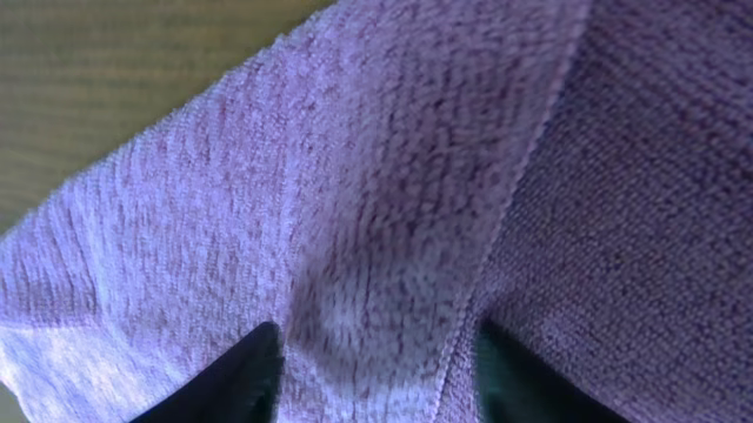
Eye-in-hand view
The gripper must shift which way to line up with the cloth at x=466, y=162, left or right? right
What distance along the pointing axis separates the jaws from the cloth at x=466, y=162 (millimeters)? 8
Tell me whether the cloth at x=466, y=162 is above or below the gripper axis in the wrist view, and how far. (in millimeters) up by 46
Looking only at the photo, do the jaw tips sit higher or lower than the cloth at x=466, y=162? lower
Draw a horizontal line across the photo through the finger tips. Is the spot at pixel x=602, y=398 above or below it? below
